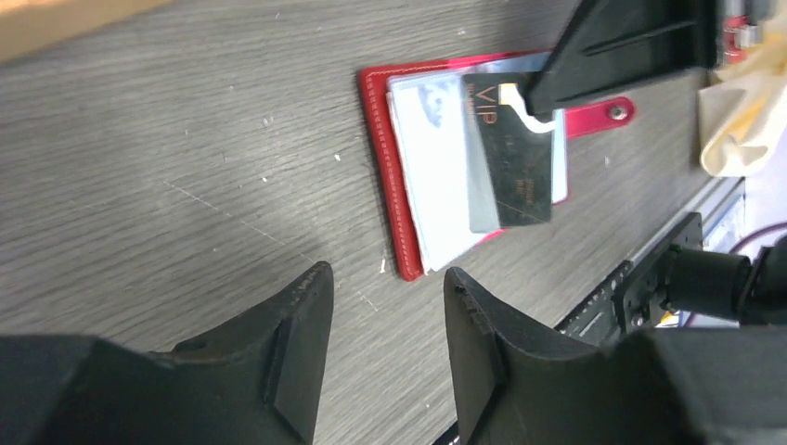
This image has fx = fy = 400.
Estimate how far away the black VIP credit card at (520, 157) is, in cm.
22.5
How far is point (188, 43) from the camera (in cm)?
13.9
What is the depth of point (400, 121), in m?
0.186
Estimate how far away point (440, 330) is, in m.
0.227
